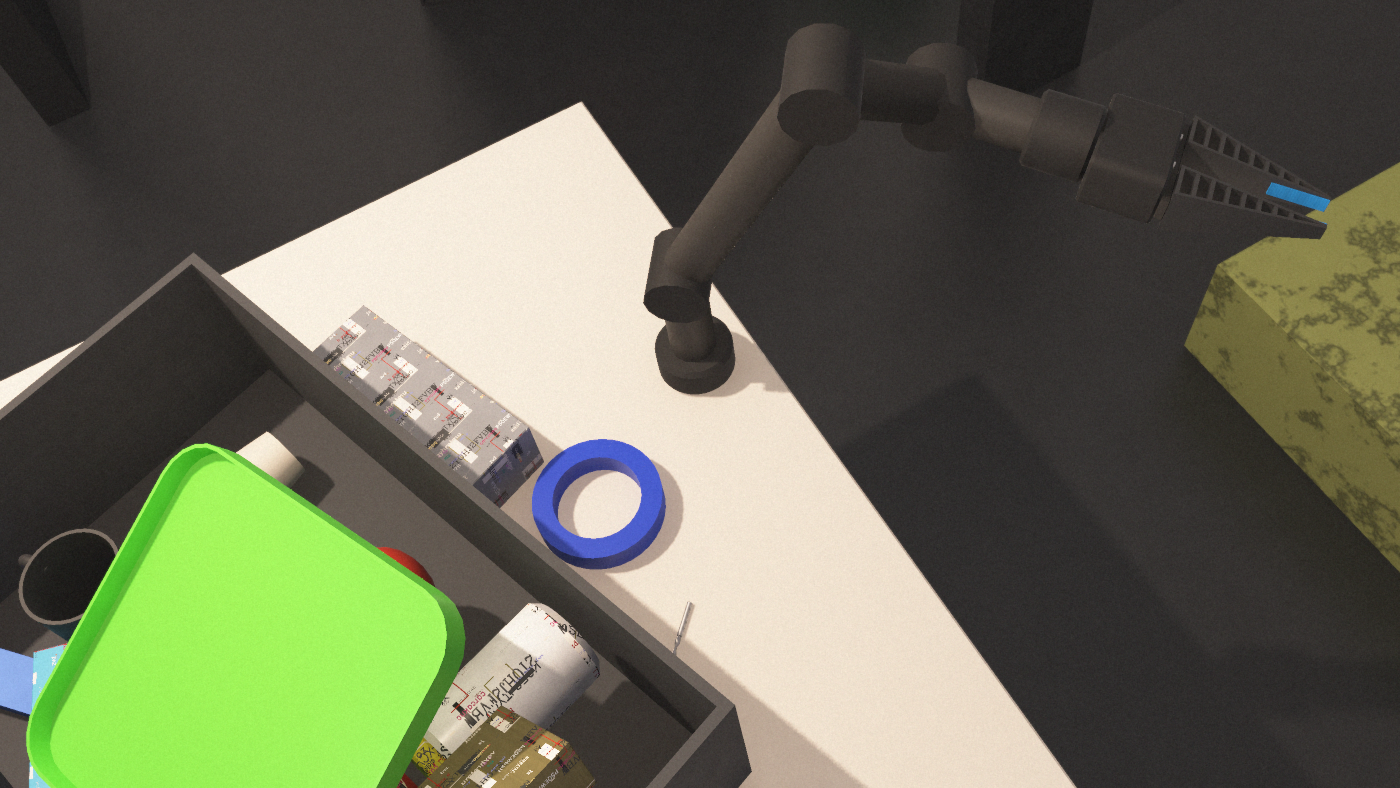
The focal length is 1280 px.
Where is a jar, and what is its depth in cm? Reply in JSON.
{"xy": [514, 680], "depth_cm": 88.0}
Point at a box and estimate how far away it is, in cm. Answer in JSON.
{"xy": [434, 405], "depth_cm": 109.4}
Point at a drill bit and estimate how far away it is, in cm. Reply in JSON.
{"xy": [682, 626], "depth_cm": 103.4}
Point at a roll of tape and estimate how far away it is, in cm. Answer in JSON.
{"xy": [579, 466], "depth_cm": 110.5}
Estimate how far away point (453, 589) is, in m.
1.073
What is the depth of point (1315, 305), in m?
1.876
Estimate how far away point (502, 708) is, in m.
0.866
